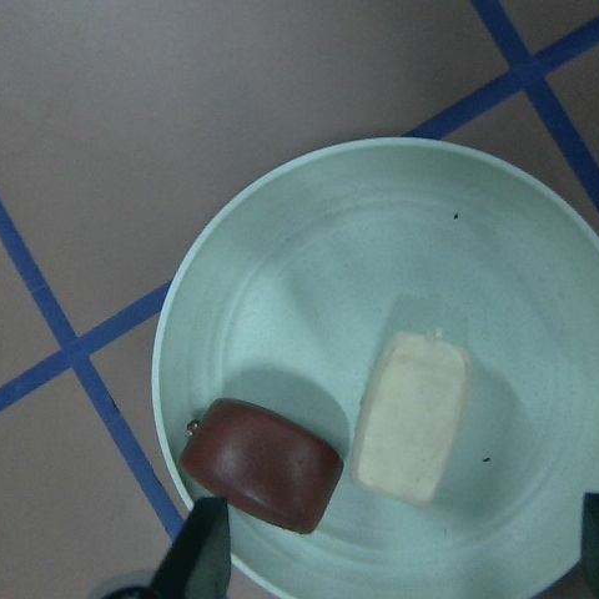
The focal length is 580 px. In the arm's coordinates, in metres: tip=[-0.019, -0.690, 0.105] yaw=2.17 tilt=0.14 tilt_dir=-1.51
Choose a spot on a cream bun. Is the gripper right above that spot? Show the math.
Cream bun: pixel (411, 418)
Where the gripper would land: (407, 452)
Gap right in the image ≈ 0.001 m
Gap up in the image ≈ 0.012 m
Image right, in the arm's axes = (cos(yaw), sin(yaw)) = (cos(2.17), sin(2.17)) = (-0.564, 0.826)
Image up, in the arm's axes = (-sin(yaw), cos(yaw)) = (-0.826, -0.564)
Move = gap right × image right + gap up × image up = 0.001 × (-0.564, 0.826) + 0.012 × (-0.826, -0.564) = (-0.010, -0.006) m
Target = tip + move = (-0.019, -0.690) + (-0.010, -0.006) = (-0.029, -0.696) m
Distance to move = √((-0.010)² + (-0.006)²) = 0.012 m
Lined up (within 0.02 m)? 0.012 < 0.02, so yes
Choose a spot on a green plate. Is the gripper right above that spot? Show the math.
Green plate: pixel (552, 275)
Where the gripper would land: (407, 452)
Gap right in the image ≈ 0.059 m
Gap up in the image ≈ 0.065 m
Image right, in the arm's axes = (cos(yaw), sin(yaw)) = (cos(2.17), sin(2.17)) = (-0.564, 0.826)
Image up, in the arm's axes = (-sin(yaw), cos(yaw)) = (-0.826, -0.564)
Move = gap right × image right + gap up × image up = 0.059 × (-0.564, 0.826) + 0.065 × (-0.826, -0.564) = (-0.087, 0.012) m
Target = tip + move = (-0.019, -0.690) + (-0.087, 0.012) = (-0.106, -0.678) m
Distance to move = √((-0.087)² + 0.012²) = 0.088 m
Lined up (within 0.02 m)? 0.088 ≥ 0.02, so no
